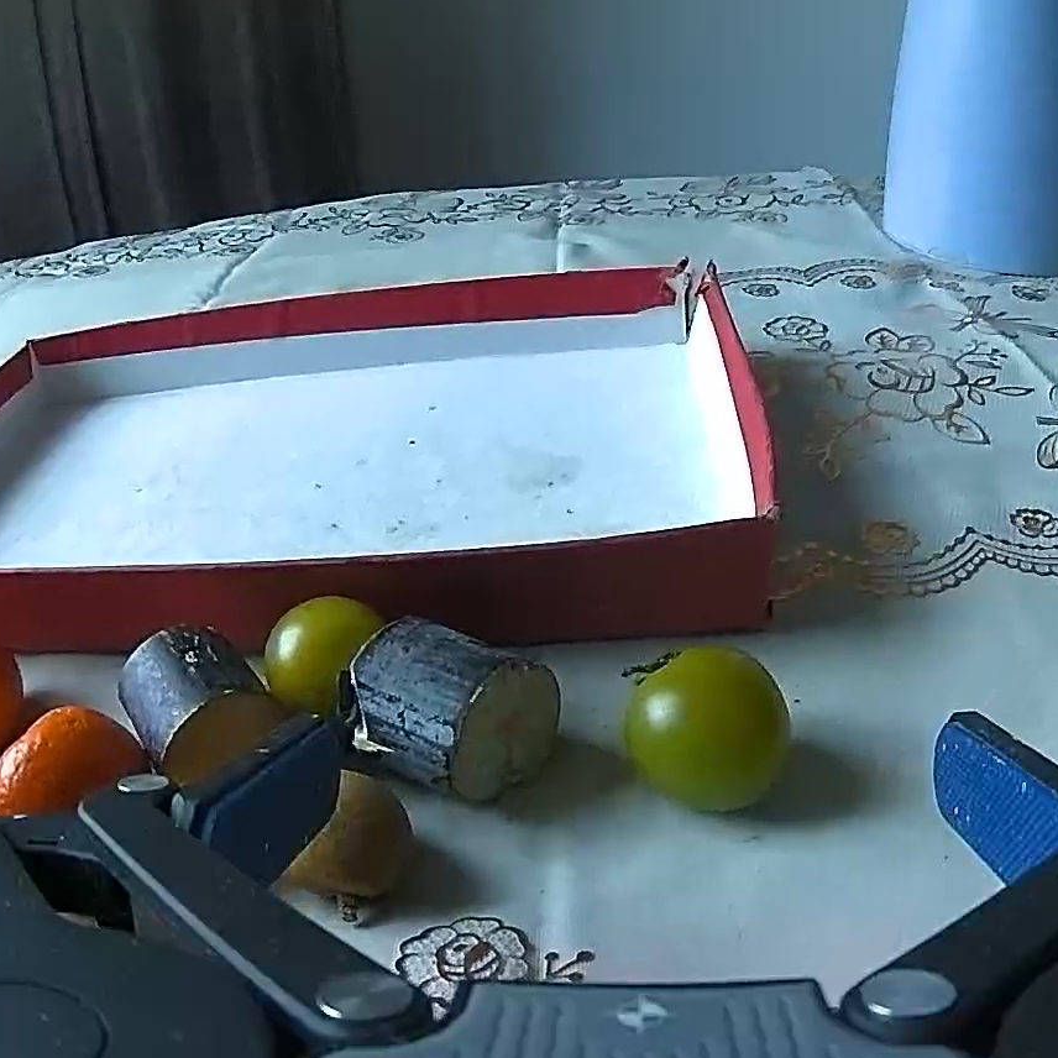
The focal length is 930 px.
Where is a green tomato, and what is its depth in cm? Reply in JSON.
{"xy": [705, 719], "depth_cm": 18.1}
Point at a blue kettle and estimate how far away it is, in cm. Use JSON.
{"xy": [1014, 162], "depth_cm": 47.1}
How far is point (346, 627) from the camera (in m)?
0.203
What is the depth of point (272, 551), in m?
0.278
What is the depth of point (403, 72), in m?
1.243
